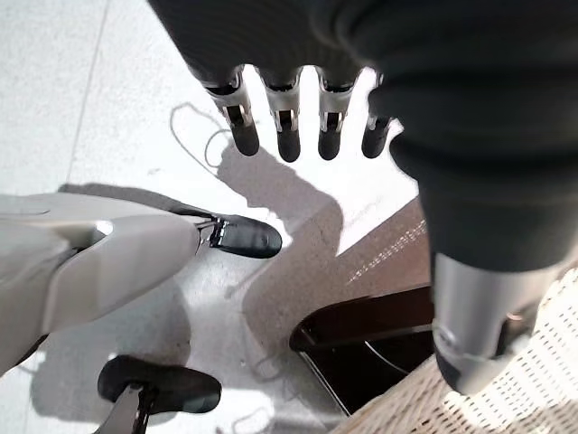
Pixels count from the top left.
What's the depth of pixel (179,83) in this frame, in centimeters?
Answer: 47 cm
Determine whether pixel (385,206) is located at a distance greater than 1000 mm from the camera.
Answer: No
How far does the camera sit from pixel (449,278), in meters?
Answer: 0.07 m
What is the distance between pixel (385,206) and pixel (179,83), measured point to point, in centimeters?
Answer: 42 cm
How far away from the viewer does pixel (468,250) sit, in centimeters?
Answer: 7 cm
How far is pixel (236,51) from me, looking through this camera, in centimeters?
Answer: 8 cm
